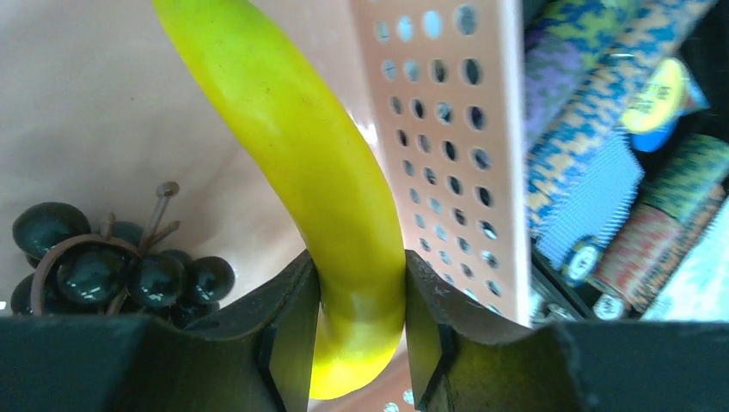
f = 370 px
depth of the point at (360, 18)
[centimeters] roughly 15.2 centimeters
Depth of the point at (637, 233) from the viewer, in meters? roughly 0.273 meters
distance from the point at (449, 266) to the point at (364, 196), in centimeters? roughly 9.0 centimeters
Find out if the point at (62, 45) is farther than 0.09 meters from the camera yes
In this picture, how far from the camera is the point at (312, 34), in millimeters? roughly 154 millimeters
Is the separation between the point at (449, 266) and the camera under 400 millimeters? yes
